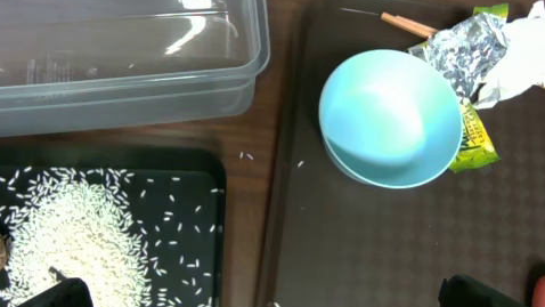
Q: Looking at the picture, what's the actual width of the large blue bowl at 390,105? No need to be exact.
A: 5 inches
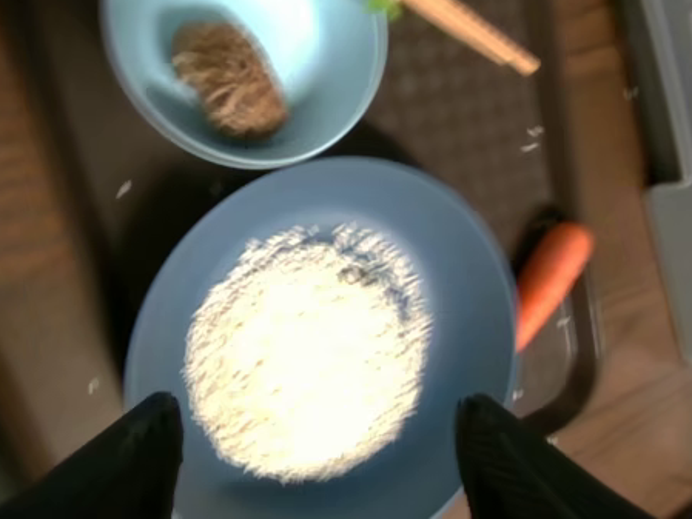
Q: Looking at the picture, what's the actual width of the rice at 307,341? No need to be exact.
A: 6 inches
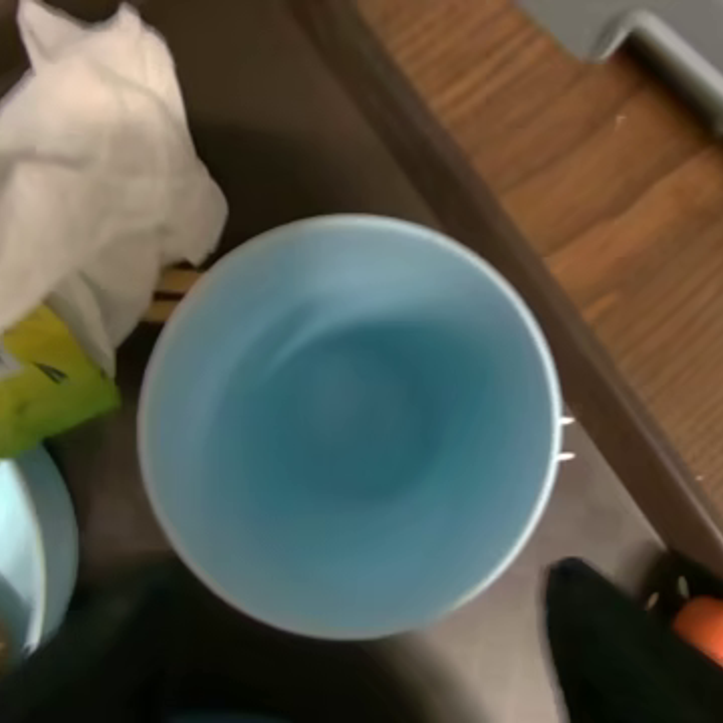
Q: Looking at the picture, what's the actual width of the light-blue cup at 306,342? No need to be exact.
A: 3 inches
